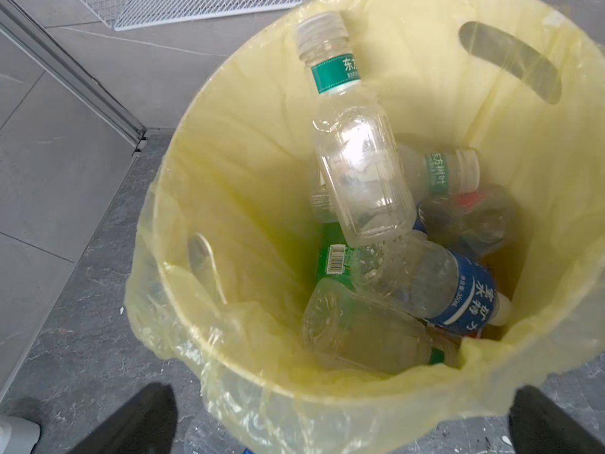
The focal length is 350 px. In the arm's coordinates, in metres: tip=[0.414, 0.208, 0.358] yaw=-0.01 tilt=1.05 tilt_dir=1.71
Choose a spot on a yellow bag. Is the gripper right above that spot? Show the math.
Yellow bag: pixel (351, 407)
Where the gripper would land: (368, 409)
Offset right in the image ≈ -0.006 m
Offset up in the image ≈ 0.001 m
Image right, in the arm's axes = (cos(yaw), sin(yaw)) = (cos(-0.01), sin(-0.01)) = (1.000, -0.010)
Image up, in the arm's axes = (-sin(yaw), cos(yaw)) = (0.010, 1.000)
Move = offset right × image right + offset up × image up = -0.006 × (1.000, -0.010) + 0.001 × (0.010, 1.000) = (-0.006, 0.001) m
Goal = tip + move = (0.414, 0.208) + (-0.006, 0.001) = (0.408, 0.209) m
Distance to move = √((-0.006)² + 0.001²) = 0.006 m
Lined up (within 0.02 m)? 0.006 < 0.02, so yes
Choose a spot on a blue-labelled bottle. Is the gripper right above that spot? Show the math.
Blue-labelled bottle: pixel (455, 294)
Where the gripper would land: (368, 409)
Offset right in the image ≈ 0.048 m
Offset up in the image ≈ 0.083 m
Image right, in the arm's axes = (cos(yaw), sin(yaw)) = (cos(-0.01), sin(-0.01)) = (1.000, -0.010)
Image up, in the arm's axes = (-sin(yaw), cos(yaw)) = (0.010, 1.000)
Move = offset right × image right + offset up × image up = 0.048 × (1.000, -0.010) + 0.083 × (0.010, 1.000) = (0.049, 0.083) m
Goal = tip + move = (0.414, 0.208) + (0.049, 0.083) = (0.463, 0.291) m
Distance to move = √(0.049² + 0.083²) = 0.096 m
Lined up (within 0.02 m)? 0.096 ≥ 0.02, so no
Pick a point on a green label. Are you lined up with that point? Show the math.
Green label: pixel (337, 73)
Where the gripper would land: (368, 409)
Offset right in the image ≈ -0.016 m
Offset up in the image ≈ 0.201 m
Image right, in the arm's axes = (cos(yaw), sin(yaw)) = (cos(-0.01), sin(-0.01)) = (1.000, -0.010)
Image up, in the arm's axes = (-sin(yaw), cos(yaw)) = (0.010, 1.000)
Move = offset right × image right + offset up × image up = -0.016 × (1.000, -0.010) + 0.201 × (0.010, 1.000) = (-0.014, 0.201) m
Goal = tip + move = (0.414, 0.208) + (-0.014, 0.201) = (0.400, 0.409) m
Distance to move = √((-0.014)² + 0.201²) = 0.201 m
Lined up (within 0.02 m)? 0.201 ≥ 0.02, so no
